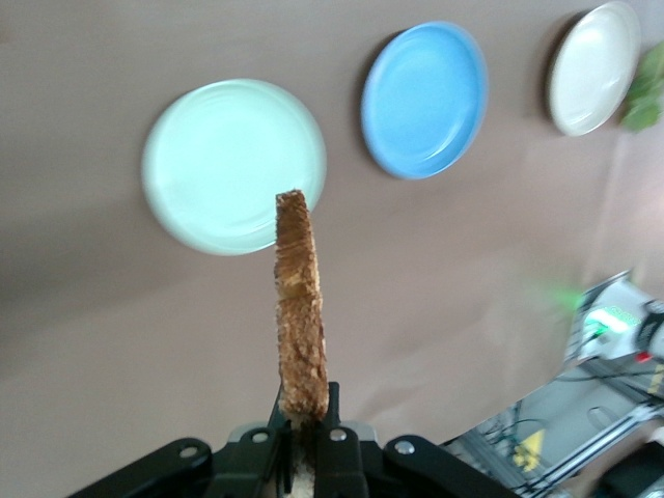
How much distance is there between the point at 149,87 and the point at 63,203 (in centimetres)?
15.0

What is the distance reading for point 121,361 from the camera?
0.51 meters

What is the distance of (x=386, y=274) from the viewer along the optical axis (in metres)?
0.66

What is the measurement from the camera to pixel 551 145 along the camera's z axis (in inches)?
28.34

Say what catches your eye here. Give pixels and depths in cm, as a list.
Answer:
- tan bread slice [299,311]: 12.1 cm
- blue plate [425,99]: 55.4 cm
- pale green plate [233,166]: 47.3 cm

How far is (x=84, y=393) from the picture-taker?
50.1cm

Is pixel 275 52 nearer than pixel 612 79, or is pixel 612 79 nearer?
pixel 275 52

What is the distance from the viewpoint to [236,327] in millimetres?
566

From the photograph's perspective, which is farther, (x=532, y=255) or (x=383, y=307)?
(x=532, y=255)

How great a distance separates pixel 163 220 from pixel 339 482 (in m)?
0.44

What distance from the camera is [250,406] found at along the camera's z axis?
633mm

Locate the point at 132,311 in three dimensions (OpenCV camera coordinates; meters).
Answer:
(-0.249, 0.071, 0.489)

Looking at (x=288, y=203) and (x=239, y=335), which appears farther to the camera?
(x=239, y=335)

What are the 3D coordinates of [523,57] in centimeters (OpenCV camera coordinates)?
(29.0, -30.2, 61.5)

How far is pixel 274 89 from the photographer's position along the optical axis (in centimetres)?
46.7

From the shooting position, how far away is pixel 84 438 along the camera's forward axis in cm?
52.3

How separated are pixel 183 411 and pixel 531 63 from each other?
2.456 ft
